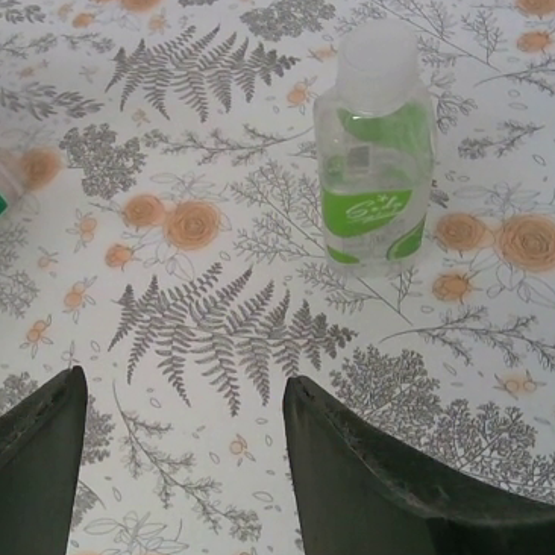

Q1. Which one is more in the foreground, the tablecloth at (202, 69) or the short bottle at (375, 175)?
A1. The short bottle

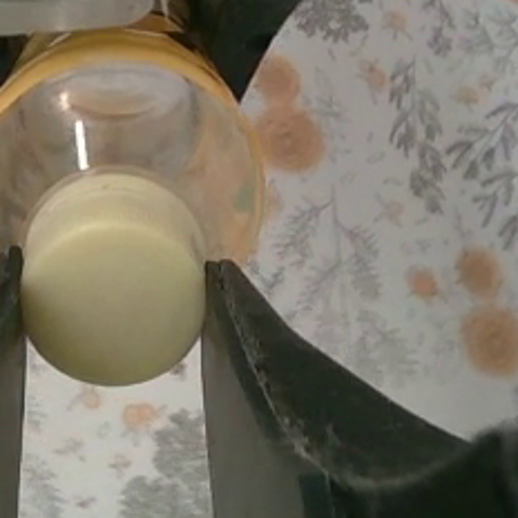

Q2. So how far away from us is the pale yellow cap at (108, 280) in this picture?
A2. 13.2cm

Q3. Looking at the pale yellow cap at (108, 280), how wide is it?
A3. 2.8cm

